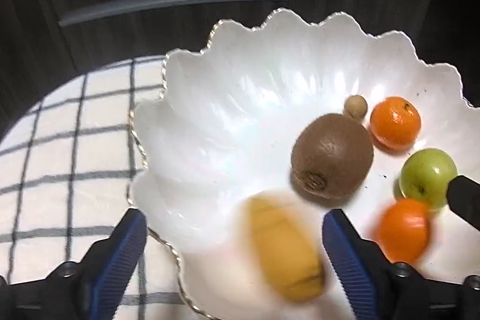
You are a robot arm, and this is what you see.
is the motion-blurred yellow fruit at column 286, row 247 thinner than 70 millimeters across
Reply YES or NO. YES
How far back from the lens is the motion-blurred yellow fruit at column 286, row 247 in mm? 153
